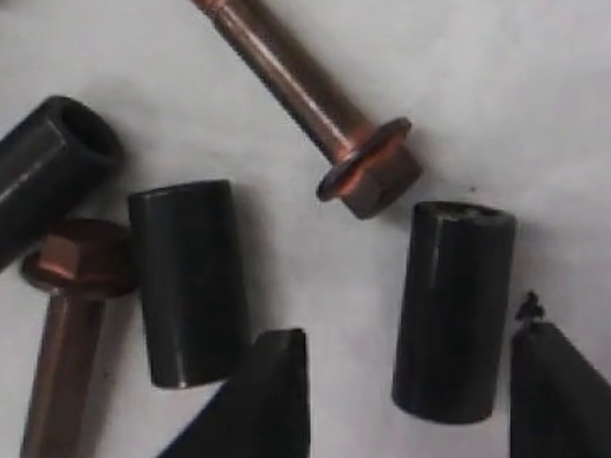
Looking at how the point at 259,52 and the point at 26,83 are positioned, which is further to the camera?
the point at 26,83

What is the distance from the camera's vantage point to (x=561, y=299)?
14.4cm

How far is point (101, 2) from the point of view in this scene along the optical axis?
0.522 feet

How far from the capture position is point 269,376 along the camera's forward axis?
0.104 meters

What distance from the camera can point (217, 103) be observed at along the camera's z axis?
6.14 inches

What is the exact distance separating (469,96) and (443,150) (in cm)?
1.1

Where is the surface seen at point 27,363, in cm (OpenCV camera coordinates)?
(-5.3, 2.5, 17.2)

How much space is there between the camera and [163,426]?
0.547 ft

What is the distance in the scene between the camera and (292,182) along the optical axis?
0.154 meters

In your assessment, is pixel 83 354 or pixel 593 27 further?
pixel 83 354

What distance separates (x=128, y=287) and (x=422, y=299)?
0.179 ft

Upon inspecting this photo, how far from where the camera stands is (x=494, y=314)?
0.136 m

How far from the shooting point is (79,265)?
0.495 ft

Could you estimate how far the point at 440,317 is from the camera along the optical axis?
134 mm

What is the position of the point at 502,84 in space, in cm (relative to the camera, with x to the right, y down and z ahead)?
(3.5, -2.5, 14.2)

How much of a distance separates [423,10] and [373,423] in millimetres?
76

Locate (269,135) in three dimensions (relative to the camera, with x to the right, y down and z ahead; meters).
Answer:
(-0.007, -0.017, 0.154)

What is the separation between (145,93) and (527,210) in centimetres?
7.5

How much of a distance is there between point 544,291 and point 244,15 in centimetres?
7.2

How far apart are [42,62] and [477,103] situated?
0.084m
